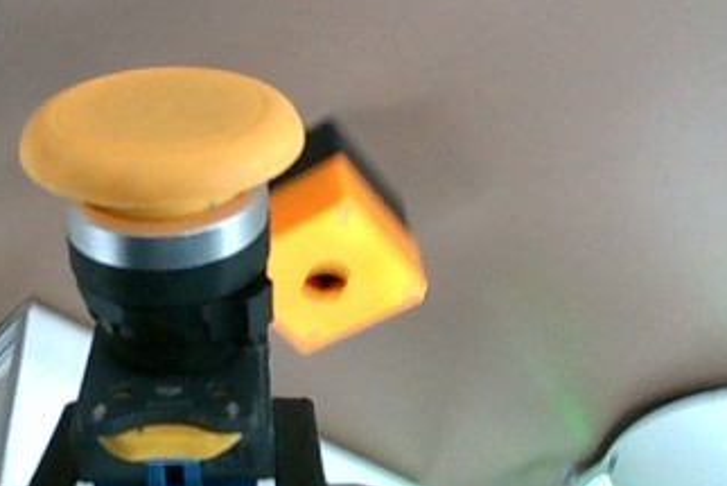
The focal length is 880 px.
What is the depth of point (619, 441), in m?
0.601
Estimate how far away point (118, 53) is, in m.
0.408
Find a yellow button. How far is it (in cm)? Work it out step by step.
Location: (156, 145)
Edge pixels: (21, 144), (303, 144)
Size in pixels = 303 - 21 = 282 px
Actual size: about 4.0 cm
Depth = focal length * actual size / size in pixels = 880 * 4.0 / 282 = 12.5 cm
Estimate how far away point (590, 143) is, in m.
0.454
